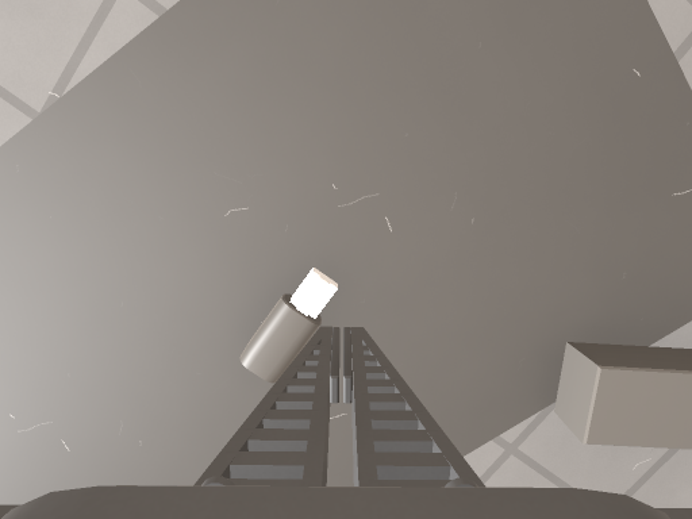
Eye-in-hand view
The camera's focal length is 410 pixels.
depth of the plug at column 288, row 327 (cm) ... 16
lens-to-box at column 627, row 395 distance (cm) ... 15
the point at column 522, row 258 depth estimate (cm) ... 16
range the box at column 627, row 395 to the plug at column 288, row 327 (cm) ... 13
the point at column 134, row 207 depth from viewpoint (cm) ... 16
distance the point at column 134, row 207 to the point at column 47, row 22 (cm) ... 7
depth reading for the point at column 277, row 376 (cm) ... 16
